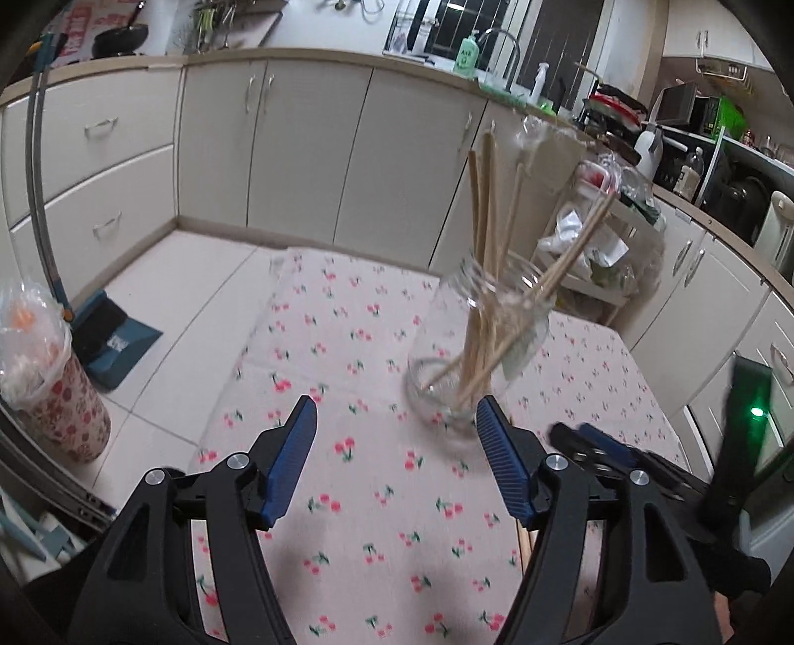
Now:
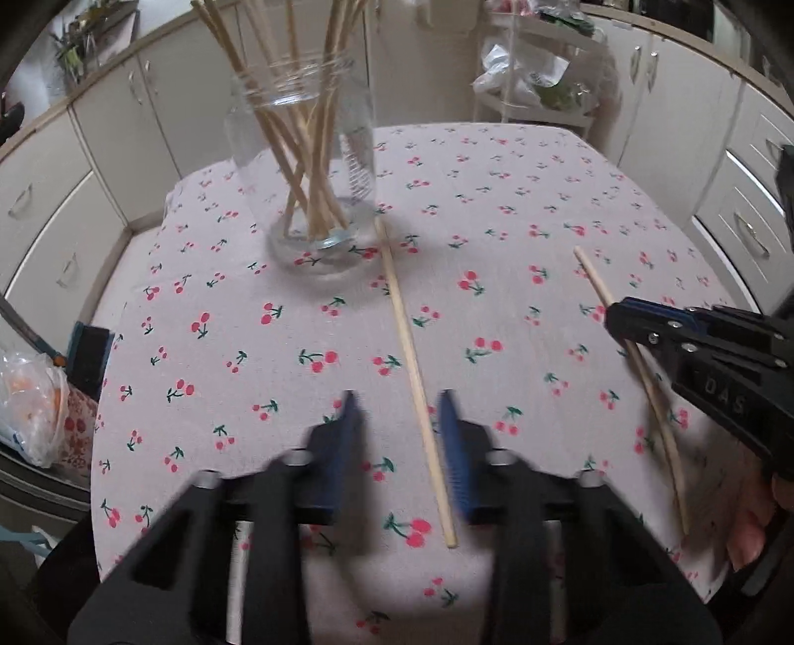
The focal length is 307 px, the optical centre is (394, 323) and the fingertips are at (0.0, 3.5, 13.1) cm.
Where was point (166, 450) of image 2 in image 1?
[308, 552]
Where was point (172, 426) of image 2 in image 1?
[314, 534]
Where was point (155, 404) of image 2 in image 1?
[296, 504]
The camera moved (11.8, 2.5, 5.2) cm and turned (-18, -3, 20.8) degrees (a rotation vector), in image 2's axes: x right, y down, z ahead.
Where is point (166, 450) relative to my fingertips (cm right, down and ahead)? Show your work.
Match in image 1: (308, 552)
Lens distortion: too large to triangulate
Depth ~ 11.3 cm
Right of the camera ~ -11.5 cm
Down from the camera ~ 6.5 cm
Offset = (right, down, depth) - fingertips = (-11.5, 6.5, 11.3) - (0.0, 3.5, 13.1) = (-11.5, 3.0, -1.8) cm
Between the fingers? no
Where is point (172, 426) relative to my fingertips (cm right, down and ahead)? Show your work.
Match in image 1: (314, 534)
Lens distortion: too large to triangulate
Depth ~ 12.3 cm
Right of the camera ~ -11.7 cm
Down from the camera ~ 5.5 cm
Offset = (right, down, depth) - fingertips = (-11.7, 5.5, 12.3) - (0.0, 3.5, 13.1) = (-11.7, 2.0, -0.8) cm
Between the fingers? no
